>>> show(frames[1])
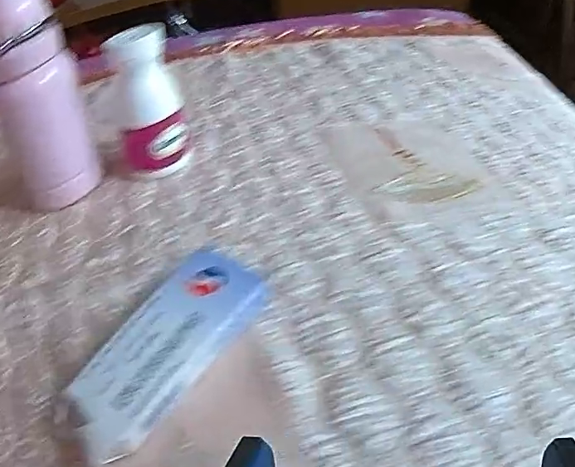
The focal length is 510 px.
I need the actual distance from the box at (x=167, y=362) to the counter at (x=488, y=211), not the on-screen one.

About 0.214 m

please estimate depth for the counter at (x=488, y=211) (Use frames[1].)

About 0.307 m

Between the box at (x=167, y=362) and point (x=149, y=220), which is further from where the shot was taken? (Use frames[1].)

Point (x=149, y=220)

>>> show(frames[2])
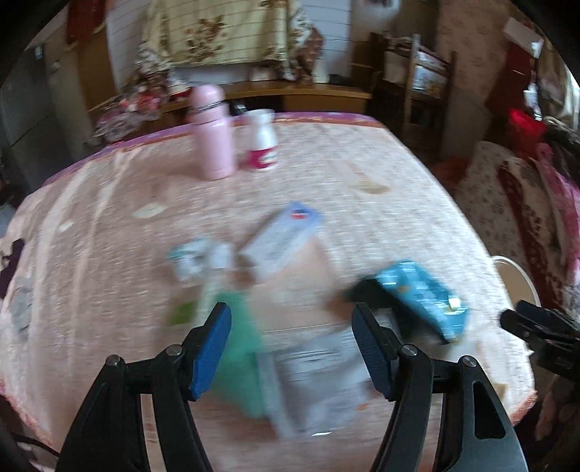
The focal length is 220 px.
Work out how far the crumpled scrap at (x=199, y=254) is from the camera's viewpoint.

About 0.241 m

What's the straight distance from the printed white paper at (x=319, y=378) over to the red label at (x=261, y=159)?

About 0.339 m

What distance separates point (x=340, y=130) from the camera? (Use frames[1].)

About 0.401 m

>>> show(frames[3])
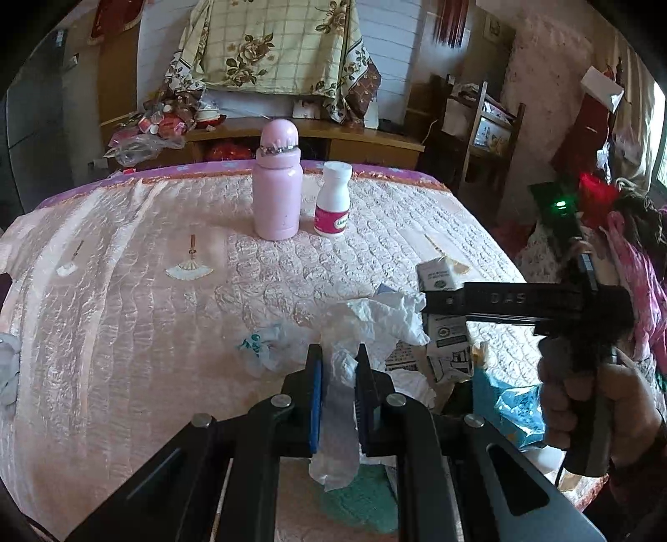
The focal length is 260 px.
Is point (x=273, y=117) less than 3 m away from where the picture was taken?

Yes

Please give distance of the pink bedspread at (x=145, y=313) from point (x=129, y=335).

About 0.036 m

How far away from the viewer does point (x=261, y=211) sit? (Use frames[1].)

About 0.330 m

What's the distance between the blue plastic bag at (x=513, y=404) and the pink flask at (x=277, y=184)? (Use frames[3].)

About 0.350 m

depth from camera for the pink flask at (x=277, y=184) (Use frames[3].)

About 0.298 m

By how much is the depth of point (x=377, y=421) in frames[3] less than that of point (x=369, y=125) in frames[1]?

0.332 m

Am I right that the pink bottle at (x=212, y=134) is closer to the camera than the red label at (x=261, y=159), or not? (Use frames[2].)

Yes

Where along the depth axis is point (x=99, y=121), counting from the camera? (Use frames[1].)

About 0.478 m

